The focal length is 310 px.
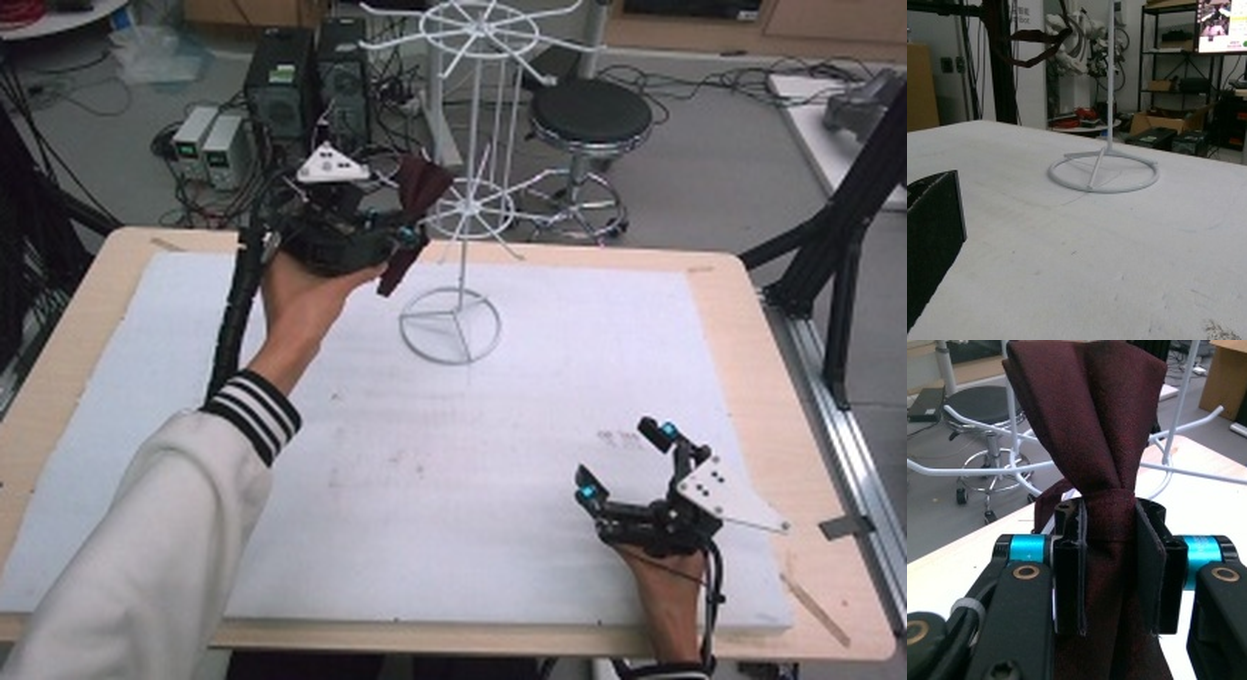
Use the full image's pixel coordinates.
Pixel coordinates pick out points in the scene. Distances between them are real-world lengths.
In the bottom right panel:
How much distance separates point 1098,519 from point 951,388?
1.905 m

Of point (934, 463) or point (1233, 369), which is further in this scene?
point (1233, 369)

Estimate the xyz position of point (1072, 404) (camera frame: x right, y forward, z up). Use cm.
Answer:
(-0.2, 9.5, 3.3)

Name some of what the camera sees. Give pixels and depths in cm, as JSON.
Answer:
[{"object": "dark red cloth", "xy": [1088, 432], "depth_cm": 9.6}]

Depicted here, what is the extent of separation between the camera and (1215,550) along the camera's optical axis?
8.1 centimetres

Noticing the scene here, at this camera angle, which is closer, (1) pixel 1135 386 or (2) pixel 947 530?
(1) pixel 1135 386

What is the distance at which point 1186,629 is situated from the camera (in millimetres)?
323

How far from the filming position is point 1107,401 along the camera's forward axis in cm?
9.7

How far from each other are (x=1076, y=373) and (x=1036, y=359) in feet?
0.042

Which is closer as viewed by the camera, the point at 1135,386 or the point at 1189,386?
the point at 1135,386

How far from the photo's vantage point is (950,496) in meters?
1.439

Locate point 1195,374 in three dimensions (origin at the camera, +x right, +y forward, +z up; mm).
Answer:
(1102, 2853, 1263)

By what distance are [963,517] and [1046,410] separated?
1339mm

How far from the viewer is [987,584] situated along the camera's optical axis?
73 millimetres

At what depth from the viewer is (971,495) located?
1.448 m

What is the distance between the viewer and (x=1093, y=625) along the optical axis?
0.302 feet

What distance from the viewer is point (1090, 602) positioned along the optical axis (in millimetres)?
91

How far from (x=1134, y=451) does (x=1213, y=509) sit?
408 mm
